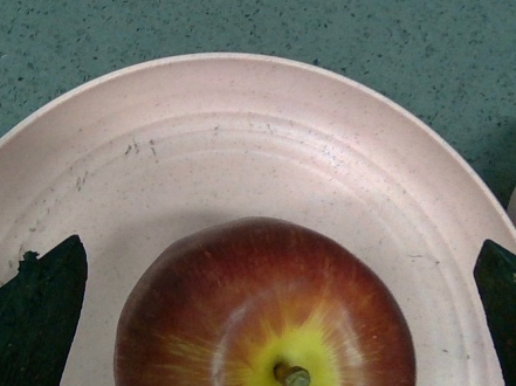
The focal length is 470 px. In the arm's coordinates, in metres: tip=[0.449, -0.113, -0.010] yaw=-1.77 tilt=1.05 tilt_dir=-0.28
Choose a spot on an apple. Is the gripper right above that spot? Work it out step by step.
Apple: at (261, 336)
Where the gripper would land: (272, 265)
Error right in the image ≈ -0.003 m
Error up in the image ≈ -0.016 m
Image right, in the arm's axes = (cos(yaw), sin(yaw)) = (cos(-1.77), sin(-1.77)) = (-0.198, -0.980)
Image up, in the arm's axes = (-sin(yaw), cos(yaw)) = (0.980, -0.198)
Move = error right × image right + error up × image up = -0.003 × (-0.198, -0.980) + (-0.016) × (0.980, -0.198) = (-0.015, 0.006) m
Target = tip + move = (0.449, -0.113) + (-0.015, 0.006) = (0.434, -0.107) m
Length of the move = √((-0.015)² + 0.006²) = 0.016 m
Lined up (within 0.02 m)? 0.016 < 0.02, so yes
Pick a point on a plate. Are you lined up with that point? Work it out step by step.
Plate: at (165, 149)
Where the gripper would land: (272, 265)
Error right in the image ≈ -0.029 m
Error up in the image ≈ 0.066 m
Image right, in the arm's axes = (cos(yaw), sin(yaw)) = (cos(-1.77), sin(-1.77)) = (-0.198, -0.980)
Image up, in the arm's axes = (-sin(yaw), cos(yaw)) = (0.980, -0.198)
Move = error right × image right + error up × image up = -0.029 × (-0.198, -0.980) + 0.066 × (0.980, -0.198) = (0.070, 0.015) m
Target = tip + move = (0.449, -0.113) + (0.070, 0.015) = (0.519, -0.098) m
Length of the move = √(0.070² + 0.015²) = 0.072 m
Lined up (within 0.02 m)? 0.072 ≥ 0.02, so no
